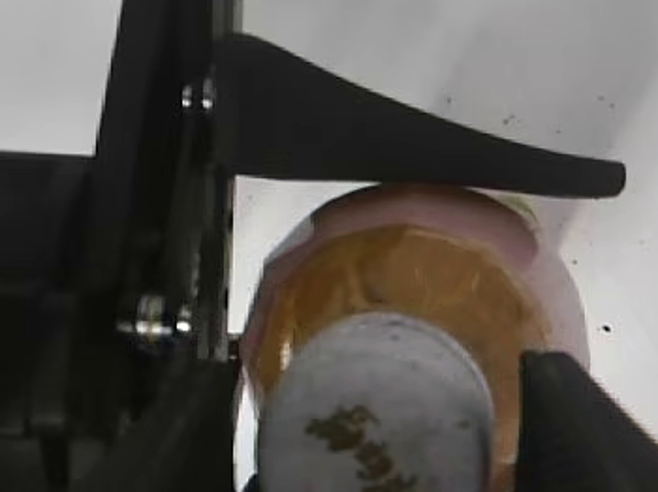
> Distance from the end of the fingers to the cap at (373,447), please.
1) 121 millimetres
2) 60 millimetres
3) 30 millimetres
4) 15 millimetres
4)
